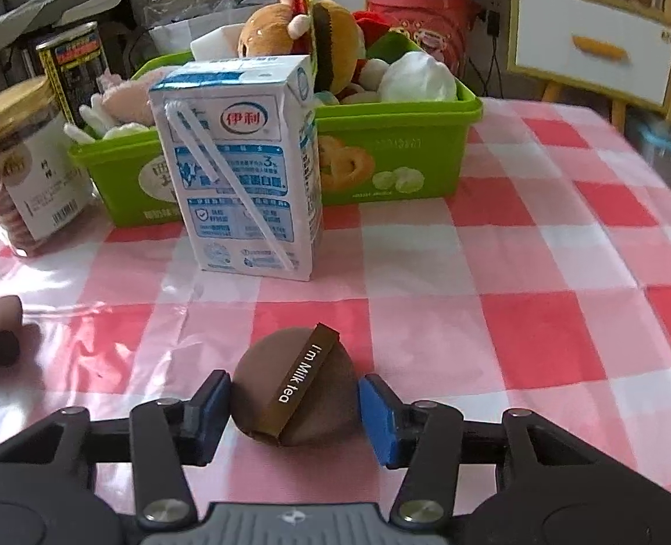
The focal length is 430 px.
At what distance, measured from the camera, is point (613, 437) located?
0.144 m

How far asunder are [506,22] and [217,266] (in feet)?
3.445

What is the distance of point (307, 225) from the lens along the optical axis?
0.199 metres

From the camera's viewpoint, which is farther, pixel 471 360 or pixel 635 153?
pixel 635 153

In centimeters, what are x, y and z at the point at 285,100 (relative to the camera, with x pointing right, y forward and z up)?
(-1.8, 15.5, 6.5)

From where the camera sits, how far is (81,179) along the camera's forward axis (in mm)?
263

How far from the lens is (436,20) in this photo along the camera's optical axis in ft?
2.756

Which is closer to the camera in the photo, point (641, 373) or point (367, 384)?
point (367, 384)

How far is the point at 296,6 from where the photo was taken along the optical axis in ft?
0.756

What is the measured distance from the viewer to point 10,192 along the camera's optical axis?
0.712ft

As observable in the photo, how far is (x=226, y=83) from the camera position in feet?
0.506

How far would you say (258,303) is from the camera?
0.207 metres

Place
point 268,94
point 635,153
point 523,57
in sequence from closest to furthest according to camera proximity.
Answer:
point 268,94 < point 635,153 < point 523,57

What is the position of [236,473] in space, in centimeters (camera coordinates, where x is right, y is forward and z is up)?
(-3.5, 14.4, -7.4)

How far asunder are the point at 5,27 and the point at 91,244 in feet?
2.890

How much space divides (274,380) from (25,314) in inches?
7.13

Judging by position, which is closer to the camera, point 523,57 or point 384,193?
point 384,193

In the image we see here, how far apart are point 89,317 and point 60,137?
0.127 meters

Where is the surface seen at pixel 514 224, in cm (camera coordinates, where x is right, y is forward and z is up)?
(10.9, 24.6, 2.9)

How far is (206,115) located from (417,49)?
0.766 feet

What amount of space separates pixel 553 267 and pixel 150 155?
23.4 centimetres

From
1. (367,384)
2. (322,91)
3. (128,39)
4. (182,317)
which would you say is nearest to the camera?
(367,384)

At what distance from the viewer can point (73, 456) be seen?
0.063 meters
